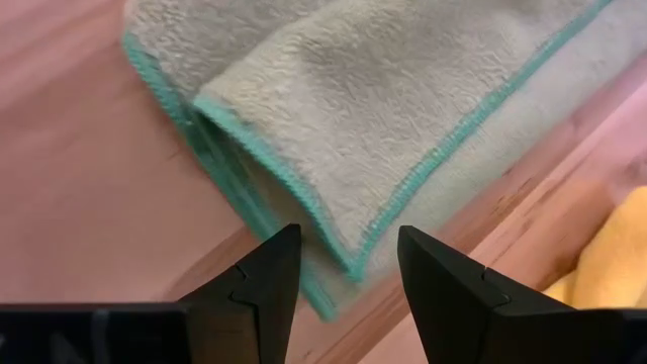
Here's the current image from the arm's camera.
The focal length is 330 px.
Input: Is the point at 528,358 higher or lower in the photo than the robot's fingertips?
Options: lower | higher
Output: lower
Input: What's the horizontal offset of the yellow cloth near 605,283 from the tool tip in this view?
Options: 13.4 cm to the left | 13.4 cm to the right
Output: 13.4 cm to the right
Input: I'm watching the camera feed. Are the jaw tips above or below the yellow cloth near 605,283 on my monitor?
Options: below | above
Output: above
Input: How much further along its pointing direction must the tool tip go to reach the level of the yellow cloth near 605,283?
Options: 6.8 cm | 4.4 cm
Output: 4.4 cm
